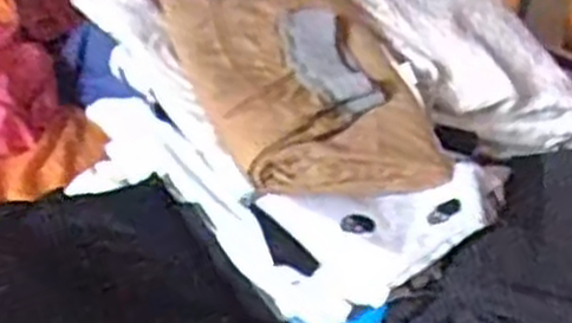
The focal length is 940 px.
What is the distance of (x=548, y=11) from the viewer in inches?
50.06

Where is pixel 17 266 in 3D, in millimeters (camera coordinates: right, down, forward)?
(-163, 64, 570)

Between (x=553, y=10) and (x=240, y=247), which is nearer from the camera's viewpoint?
(x=240, y=247)

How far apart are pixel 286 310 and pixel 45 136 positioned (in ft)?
1.738

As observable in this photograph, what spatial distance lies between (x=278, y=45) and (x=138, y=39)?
0.100 m

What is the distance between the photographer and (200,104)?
62.1 cm

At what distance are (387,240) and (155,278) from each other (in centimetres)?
14.9

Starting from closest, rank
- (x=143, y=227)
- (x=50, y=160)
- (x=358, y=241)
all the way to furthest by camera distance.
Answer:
(x=358, y=241)
(x=143, y=227)
(x=50, y=160)

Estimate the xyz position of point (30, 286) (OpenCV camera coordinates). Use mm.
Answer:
(-151, 74, 553)

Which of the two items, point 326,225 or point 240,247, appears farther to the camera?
point 240,247

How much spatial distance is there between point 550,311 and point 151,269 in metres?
0.251

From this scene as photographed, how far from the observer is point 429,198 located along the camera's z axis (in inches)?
24.28

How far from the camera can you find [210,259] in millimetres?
640

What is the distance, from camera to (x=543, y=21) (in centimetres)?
128.0

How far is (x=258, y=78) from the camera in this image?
0.636m

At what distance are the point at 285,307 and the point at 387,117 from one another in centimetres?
14.5

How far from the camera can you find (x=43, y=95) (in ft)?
3.659

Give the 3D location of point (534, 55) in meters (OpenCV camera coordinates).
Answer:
(0.218, -0.093, 0.823)

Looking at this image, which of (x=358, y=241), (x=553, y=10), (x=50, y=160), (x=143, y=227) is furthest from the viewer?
(x=553, y=10)

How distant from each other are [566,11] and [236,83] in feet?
2.486

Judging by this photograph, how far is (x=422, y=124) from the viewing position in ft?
2.114

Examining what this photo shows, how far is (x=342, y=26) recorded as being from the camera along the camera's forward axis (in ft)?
2.367

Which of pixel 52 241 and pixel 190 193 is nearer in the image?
pixel 52 241
